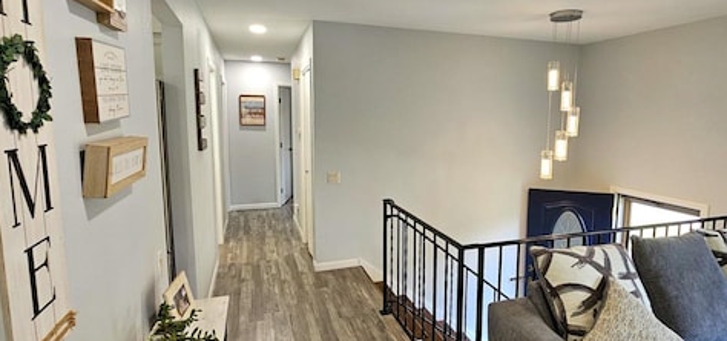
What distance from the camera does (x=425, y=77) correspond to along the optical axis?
4.14 metres

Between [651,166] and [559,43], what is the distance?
1.71 metres

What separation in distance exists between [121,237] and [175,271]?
161cm

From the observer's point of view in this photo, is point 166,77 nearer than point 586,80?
Yes

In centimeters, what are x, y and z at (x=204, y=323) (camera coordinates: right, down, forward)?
(-69, 68, 188)

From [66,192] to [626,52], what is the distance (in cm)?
475

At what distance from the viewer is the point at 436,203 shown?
4.34 metres

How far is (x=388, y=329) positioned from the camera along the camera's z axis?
296 centimetres

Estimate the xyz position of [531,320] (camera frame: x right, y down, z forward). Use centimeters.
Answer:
(71, 63, 166)

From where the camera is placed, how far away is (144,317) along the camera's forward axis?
1620 mm

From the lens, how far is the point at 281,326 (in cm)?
305

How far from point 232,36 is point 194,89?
1998 mm

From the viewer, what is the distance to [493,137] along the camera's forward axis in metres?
4.46

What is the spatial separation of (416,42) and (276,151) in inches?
137

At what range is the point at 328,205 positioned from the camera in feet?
13.2

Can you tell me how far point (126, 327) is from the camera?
1408mm

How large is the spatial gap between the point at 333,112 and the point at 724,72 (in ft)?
11.1

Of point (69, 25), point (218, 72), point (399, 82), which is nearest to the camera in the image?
point (69, 25)

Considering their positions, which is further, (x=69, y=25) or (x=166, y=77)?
(x=166, y=77)

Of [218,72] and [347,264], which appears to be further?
[218,72]

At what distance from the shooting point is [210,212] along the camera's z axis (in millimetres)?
3901

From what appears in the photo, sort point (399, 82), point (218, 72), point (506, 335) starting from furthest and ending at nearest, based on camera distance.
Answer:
point (218, 72) > point (399, 82) > point (506, 335)

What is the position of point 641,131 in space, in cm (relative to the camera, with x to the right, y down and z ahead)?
(285, -40, 391)
